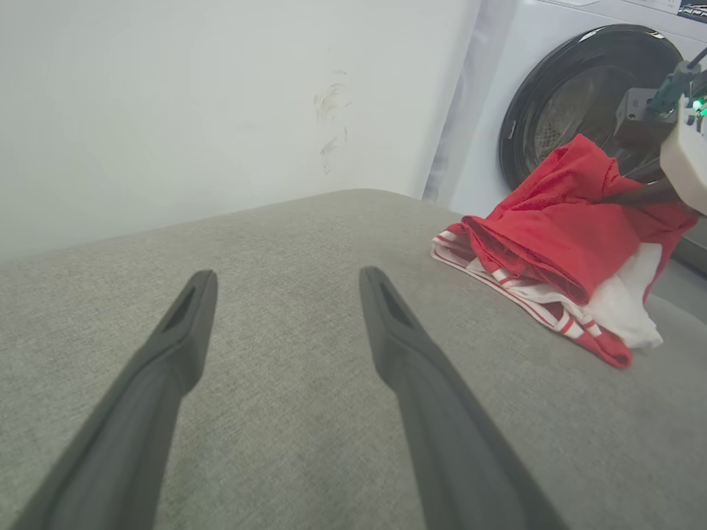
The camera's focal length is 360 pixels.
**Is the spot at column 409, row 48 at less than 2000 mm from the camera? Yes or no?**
yes

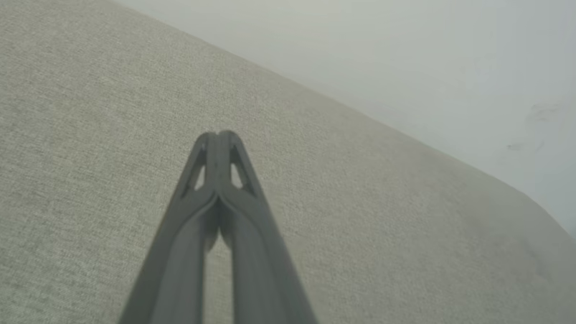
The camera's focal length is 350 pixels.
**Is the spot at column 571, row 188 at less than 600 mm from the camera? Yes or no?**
no

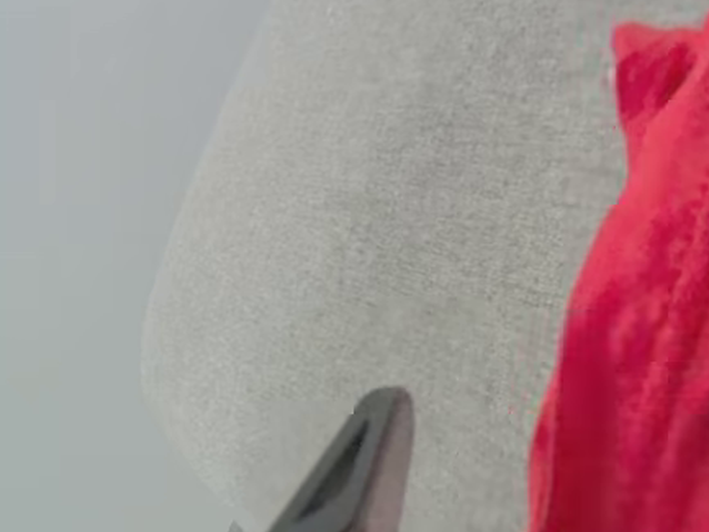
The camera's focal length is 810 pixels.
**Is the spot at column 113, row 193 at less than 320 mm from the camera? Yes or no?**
no

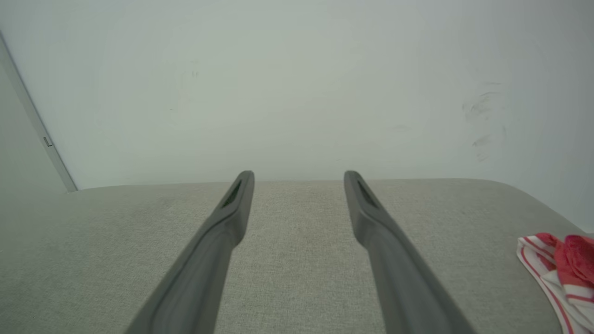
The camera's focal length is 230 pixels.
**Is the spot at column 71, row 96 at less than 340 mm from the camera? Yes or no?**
no

